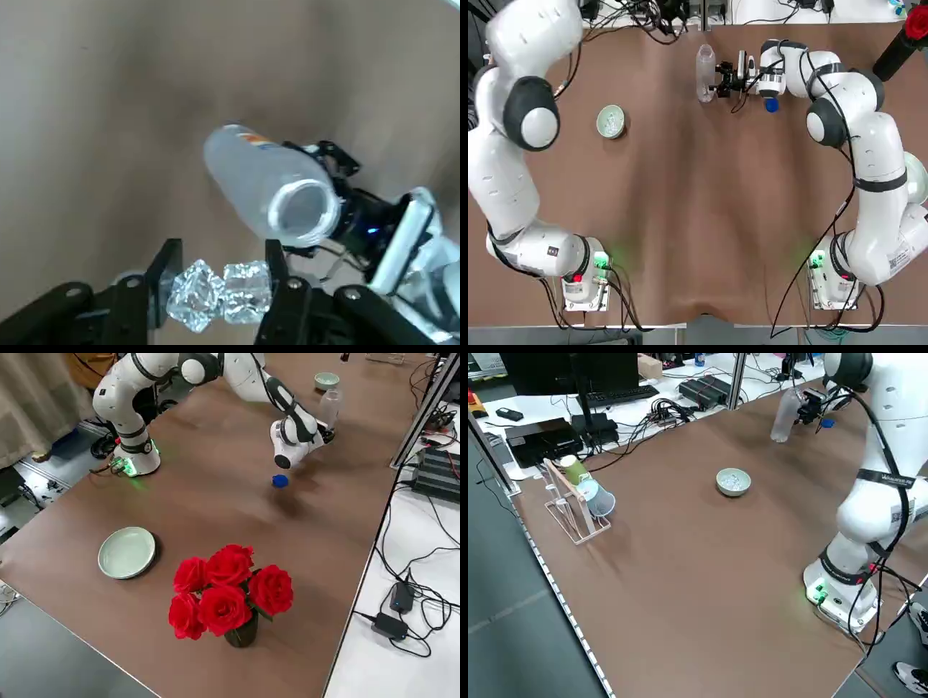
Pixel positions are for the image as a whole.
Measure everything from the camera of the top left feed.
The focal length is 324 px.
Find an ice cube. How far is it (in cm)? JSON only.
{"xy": [248, 287], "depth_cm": 12.9}
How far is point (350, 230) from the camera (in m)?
0.398
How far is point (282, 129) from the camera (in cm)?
50.8
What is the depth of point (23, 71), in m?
0.390
